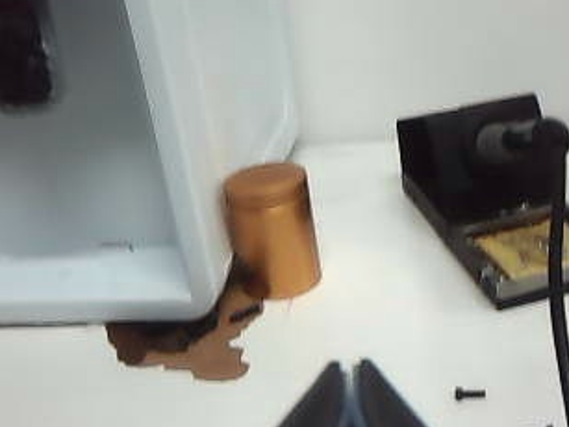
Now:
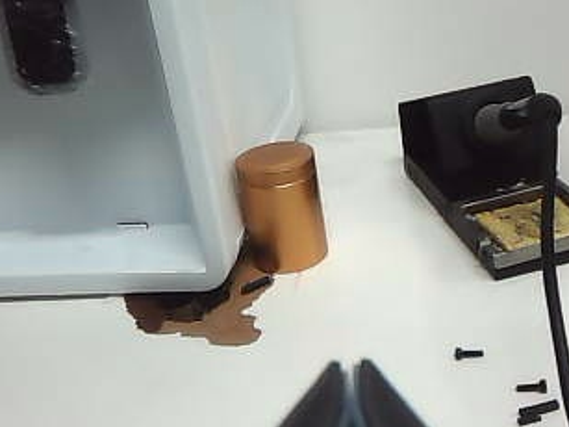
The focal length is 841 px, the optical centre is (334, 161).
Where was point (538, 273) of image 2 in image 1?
[544, 305]
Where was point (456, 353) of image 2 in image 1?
[457, 394]
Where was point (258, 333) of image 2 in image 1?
[246, 366]
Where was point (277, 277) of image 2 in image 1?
[266, 305]
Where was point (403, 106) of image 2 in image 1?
[401, 124]
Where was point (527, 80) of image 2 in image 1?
[532, 99]
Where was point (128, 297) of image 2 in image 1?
[110, 326]
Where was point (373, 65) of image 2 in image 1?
[370, 78]
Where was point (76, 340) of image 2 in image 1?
[53, 374]
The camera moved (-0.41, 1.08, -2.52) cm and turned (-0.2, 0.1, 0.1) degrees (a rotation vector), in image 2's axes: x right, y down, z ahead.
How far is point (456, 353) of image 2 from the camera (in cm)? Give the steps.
Match in image 1: (457, 394)
Lens distortion: small
With the camera's turn undone = (457, 394) rotated by (0.2, -0.1, -0.1) degrees = (456, 391)
Disparity in y = 391 − 353 = 38 px
Pixels from centre = 391 − 161 = 230 px
Depth = (focal length × move down − pixels from centre × move ahead) / disparity = (841 × 1.08 − 230 × (-2.52)) / 38 = (908.28 − (-579.6)) / 38 = 1487.88 / 38 = 39.2 cm
